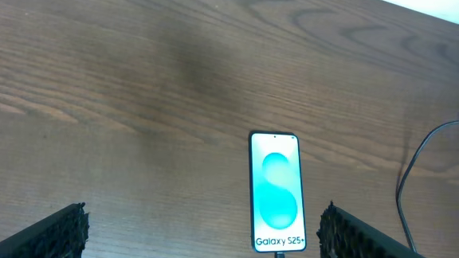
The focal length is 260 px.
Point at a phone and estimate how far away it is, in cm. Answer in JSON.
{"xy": [277, 212], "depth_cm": 34.5}
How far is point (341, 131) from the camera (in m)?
0.414
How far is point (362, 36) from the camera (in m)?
0.481
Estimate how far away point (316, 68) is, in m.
0.435
